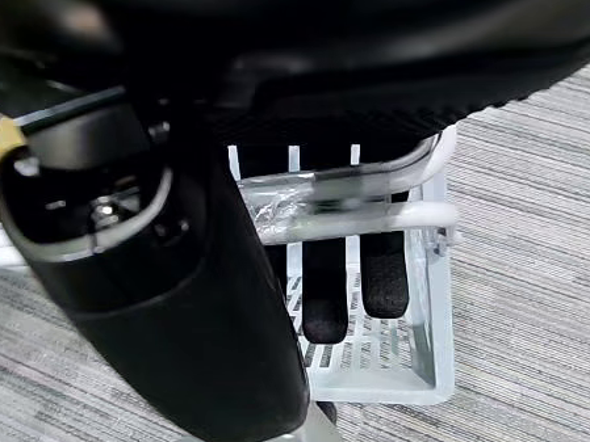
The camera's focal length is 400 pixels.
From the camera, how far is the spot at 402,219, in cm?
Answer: 10.2 cm.
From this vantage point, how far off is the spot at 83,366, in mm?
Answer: 612 mm.
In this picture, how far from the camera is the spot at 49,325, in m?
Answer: 0.645 m.
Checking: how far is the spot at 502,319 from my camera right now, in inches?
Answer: 22.6 in.
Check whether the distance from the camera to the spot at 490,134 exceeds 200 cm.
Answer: No.
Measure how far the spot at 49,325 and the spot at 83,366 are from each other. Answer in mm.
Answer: 97 mm.
